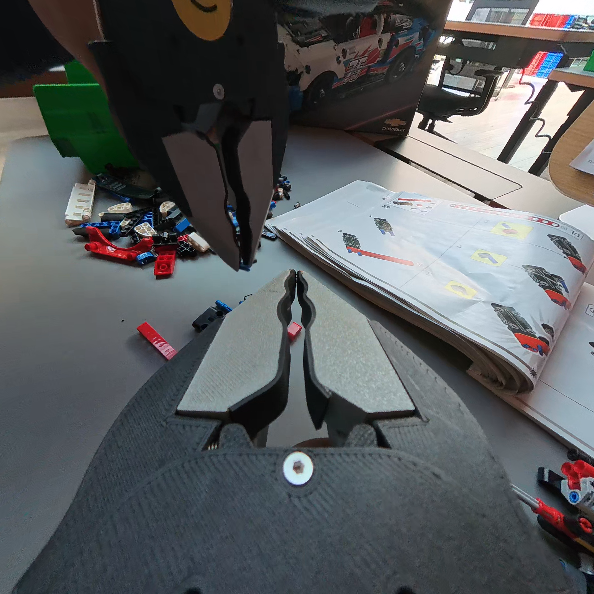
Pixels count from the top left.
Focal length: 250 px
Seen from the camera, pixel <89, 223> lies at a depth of 279 mm.
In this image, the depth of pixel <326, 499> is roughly 45 mm.
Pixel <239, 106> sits 132 mm from the camera.
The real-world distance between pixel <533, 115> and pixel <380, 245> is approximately 1890 mm.
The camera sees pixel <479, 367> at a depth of 186 mm.
